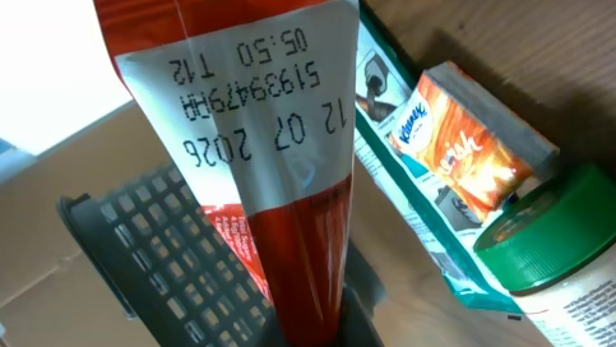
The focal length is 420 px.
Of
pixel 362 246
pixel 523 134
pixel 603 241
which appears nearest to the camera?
pixel 603 241

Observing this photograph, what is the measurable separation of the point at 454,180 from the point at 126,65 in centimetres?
18.7

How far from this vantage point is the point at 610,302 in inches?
6.01

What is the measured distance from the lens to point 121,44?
6.6 cm

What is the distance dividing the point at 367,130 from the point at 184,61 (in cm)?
25.8

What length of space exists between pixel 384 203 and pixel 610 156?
0.802 ft

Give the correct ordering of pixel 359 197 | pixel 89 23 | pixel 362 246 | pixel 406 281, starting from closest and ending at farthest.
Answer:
1. pixel 359 197
2. pixel 406 281
3. pixel 362 246
4. pixel 89 23

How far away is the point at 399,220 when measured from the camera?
0.41m

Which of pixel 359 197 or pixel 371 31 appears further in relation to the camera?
pixel 359 197

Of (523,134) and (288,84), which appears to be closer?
(288,84)

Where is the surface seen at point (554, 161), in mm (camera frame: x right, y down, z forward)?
(118, -6, 197)

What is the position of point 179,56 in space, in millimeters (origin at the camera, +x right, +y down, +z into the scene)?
(-20, -18, 65)

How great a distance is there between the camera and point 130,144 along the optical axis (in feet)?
3.09

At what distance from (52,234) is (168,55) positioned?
3.205 feet

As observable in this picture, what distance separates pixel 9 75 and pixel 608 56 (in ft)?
2.42

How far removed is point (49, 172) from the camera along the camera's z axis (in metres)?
0.90

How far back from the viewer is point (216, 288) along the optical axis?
517 mm

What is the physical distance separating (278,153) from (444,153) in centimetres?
16.6

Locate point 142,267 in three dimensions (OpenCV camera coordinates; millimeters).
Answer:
(-199, 113, 498)

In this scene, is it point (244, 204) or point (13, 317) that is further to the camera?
point (13, 317)

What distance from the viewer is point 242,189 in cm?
6.9

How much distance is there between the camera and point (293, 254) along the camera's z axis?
0.07m

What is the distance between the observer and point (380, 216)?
0.45 metres
